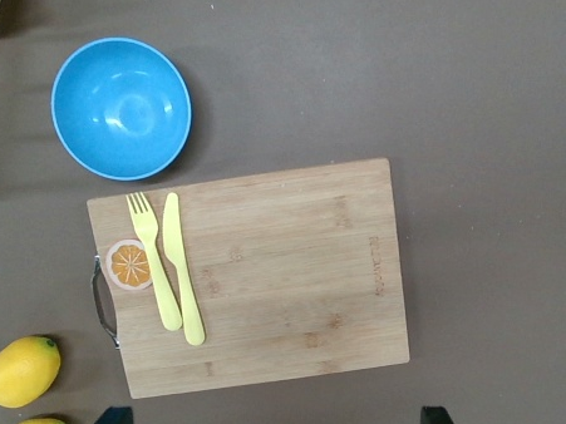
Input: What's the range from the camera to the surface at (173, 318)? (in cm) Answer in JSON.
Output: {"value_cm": 54.3}
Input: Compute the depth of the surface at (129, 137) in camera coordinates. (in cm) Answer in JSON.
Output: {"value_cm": 52.1}
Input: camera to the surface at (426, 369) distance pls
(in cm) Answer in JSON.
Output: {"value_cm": 56.1}
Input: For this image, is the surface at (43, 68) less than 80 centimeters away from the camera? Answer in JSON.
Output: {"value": true}
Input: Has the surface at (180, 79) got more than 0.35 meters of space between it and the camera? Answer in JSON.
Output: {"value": true}
